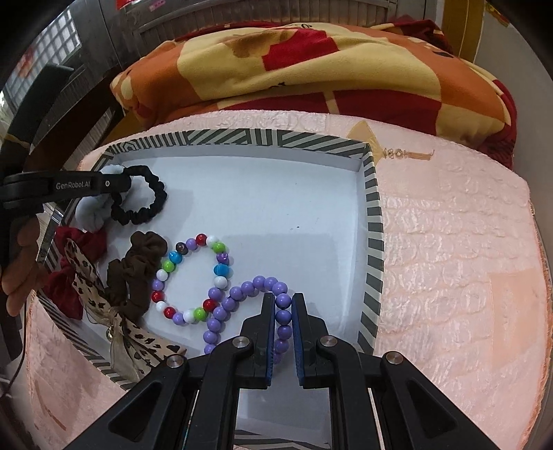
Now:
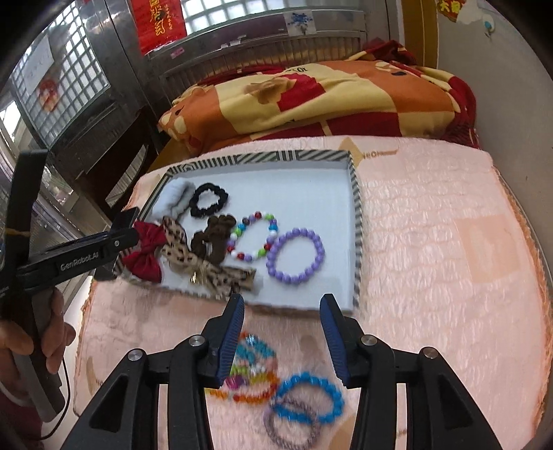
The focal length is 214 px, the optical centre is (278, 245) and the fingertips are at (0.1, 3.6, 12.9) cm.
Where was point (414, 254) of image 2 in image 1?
[437, 337]
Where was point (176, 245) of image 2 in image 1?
[85, 281]
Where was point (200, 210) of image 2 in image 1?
[126, 214]
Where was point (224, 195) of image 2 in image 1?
[161, 194]
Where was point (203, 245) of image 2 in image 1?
[123, 282]
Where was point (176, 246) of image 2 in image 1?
[85, 283]
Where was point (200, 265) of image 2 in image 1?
[113, 319]
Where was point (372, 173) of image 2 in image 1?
[393, 184]
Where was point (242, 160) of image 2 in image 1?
[195, 139]
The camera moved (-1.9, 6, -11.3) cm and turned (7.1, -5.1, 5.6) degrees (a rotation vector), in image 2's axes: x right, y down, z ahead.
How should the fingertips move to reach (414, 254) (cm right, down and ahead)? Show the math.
In image 1: (437, 337)
Lens distortion: too large to triangulate
Depth by eye ≈ 21.4 cm
Right of the camera ≈ 15.9 cm
Down from the camera ≈ 1.1 cm
From the fingertips = (right, down, depth) - fingertips = (15.9, 1.1, 21.4) - (0.1, 3.6, 12.9) = (15.8, -2.5, 8.5) cm
Between the fingers? no
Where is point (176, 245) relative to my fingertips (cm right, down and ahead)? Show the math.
In image 1: (85, 281)
Lens distortion: too large to triangulate
Depth by eye ≈ 24.0 cm
Right of the camera ≈ -12.4 cm
Down from the camera ≈ 0.0 cm
From the fingertips = (right, down, depth) - fingertips = (-12.4, 0.0, 24.0) - (0.1, 3.6, 12.9) = (-12.5, -3.6, 11.1) cm
Between the fingers? no
